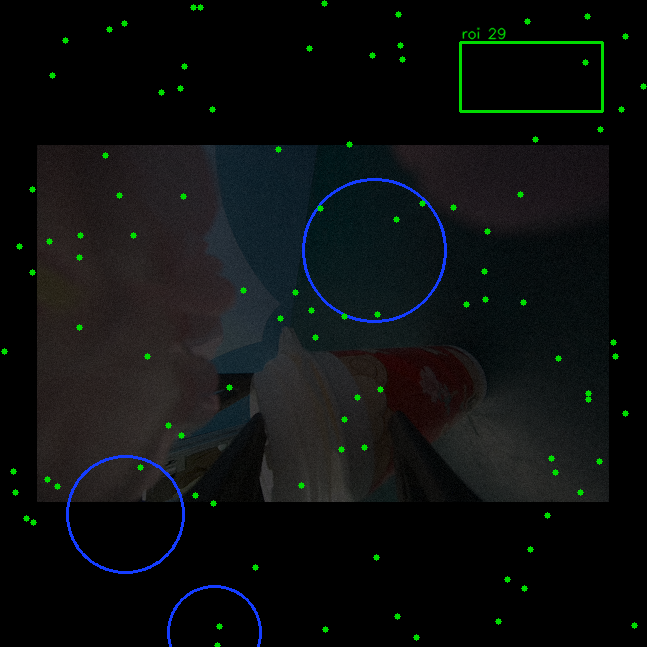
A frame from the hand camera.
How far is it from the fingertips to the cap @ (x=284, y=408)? 2.3 cm
